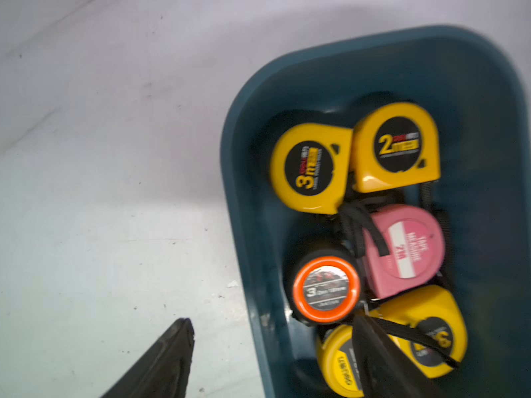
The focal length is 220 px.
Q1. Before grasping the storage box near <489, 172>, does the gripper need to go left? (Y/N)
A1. N

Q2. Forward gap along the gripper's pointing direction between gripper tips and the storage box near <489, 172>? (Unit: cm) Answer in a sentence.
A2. The forward distance from the fingertips along the gripper's pointing direction to the storage box near <489, 172> is 6.7 cm.

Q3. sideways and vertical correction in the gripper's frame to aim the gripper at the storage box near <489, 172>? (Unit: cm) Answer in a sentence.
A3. Aligning the claw with the storage box near <489, 172> in the tool frame takes 14.0 cm right and 4.0 cm up.

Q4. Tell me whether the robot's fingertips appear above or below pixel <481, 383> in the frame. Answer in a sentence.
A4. In the frame, the robot's fingertips are above pixel <481, 383>.

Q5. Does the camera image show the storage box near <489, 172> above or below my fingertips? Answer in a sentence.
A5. In the camera image, the storage box near <489, 172> is above the fingertips.

